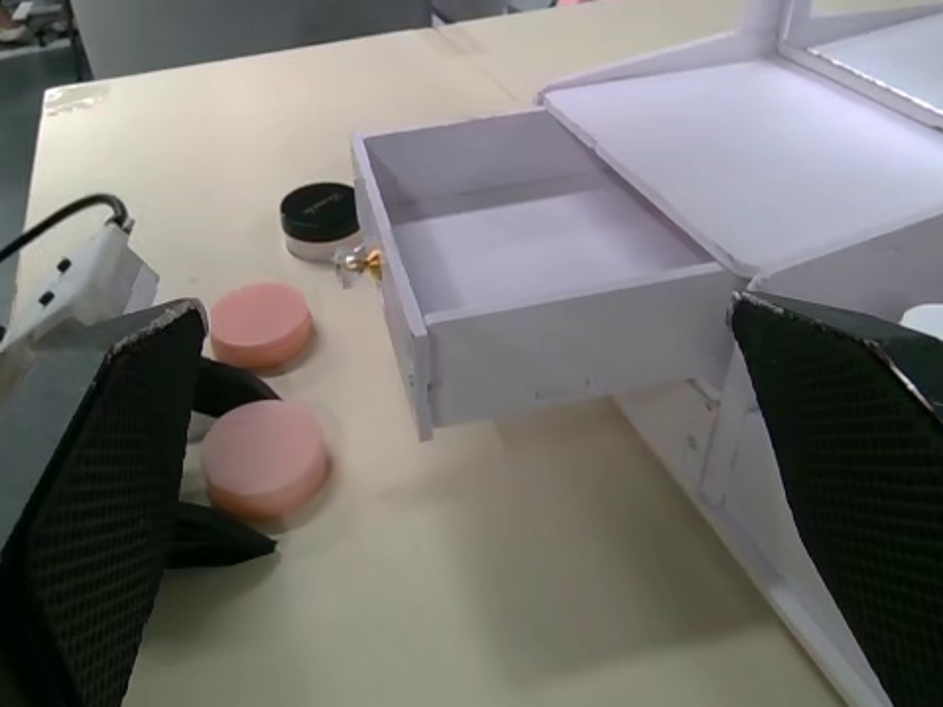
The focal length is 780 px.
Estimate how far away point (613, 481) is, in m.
0.30
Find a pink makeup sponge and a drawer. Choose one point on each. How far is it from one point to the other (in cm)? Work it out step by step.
Pink makeup sponge: at (266, 463), depth ~ 31.0 cm
Drawer: at (581, 327), depth ~ 23.4 cm
Difference across the image ~ 12.3 cm
Depth difference = 31.0 - 23.4 = 7.6 cm
Straight-line distance = sqrt(difference across the image**2 + depth difference**2) = sqrt(12.3**2 + 7.6**2) = 14.5 cm
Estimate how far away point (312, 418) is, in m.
0.33
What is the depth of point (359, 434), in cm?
33.7
